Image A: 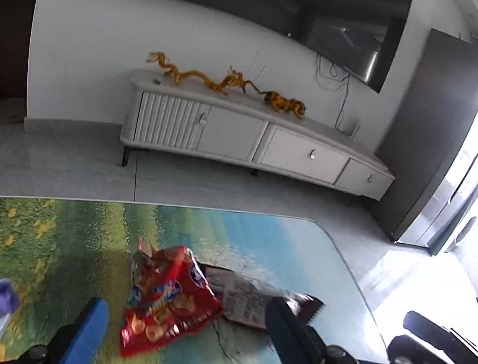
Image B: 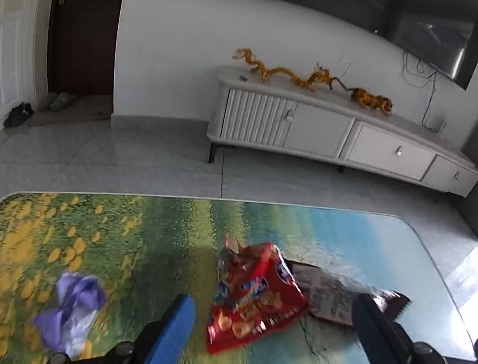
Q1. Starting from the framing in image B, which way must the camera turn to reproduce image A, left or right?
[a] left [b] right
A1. [b]

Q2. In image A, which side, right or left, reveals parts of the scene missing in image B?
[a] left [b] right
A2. [b]

